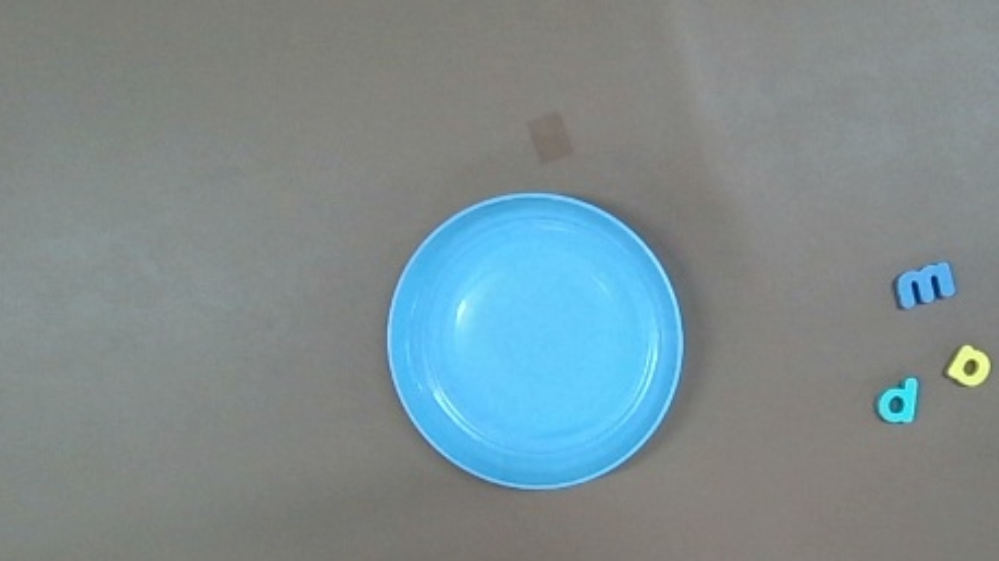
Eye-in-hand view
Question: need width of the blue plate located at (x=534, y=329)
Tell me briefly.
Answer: It measures about 19.6 centimetres.

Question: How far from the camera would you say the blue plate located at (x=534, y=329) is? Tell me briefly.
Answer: About 57.6 centimetres from the camera.

